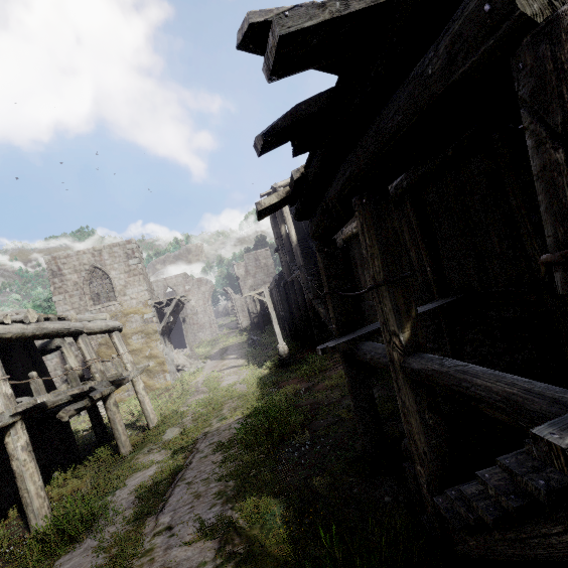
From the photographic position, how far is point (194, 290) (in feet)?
159

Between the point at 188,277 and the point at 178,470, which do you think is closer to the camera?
the point at 178,470

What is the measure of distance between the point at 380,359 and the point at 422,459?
1149 mm

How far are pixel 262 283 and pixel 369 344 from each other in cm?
4572

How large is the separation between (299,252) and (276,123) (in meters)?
16.5

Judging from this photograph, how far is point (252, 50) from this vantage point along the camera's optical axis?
2.55 metres

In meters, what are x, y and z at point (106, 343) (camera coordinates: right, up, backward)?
(-12.55, -4.24, -22.98)

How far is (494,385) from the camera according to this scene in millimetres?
2138

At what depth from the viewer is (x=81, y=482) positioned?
942 centimetres

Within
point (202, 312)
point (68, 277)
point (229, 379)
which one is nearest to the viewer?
point (229, 379)

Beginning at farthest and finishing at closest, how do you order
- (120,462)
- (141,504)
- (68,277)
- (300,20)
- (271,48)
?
(68,277) → (120,462) → (141,504) → (271,48) → (300,20)

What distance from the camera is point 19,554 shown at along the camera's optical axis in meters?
6.80

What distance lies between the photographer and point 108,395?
11.7 metres

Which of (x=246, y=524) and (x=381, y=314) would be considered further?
(x=246, y=524)

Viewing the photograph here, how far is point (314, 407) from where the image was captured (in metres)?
10.1

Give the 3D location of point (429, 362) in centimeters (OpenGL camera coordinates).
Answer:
(135, -72, -297)

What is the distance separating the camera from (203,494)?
20.6 feet

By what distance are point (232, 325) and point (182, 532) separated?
2044 inches

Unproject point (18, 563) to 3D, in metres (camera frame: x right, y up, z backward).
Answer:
(-5.22, -5.50, -6.44)

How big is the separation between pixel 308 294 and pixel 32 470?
13704 mm

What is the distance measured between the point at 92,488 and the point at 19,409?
3.46 m

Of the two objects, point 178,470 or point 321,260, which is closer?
point 321,260

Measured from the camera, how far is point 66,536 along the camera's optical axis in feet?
19.8
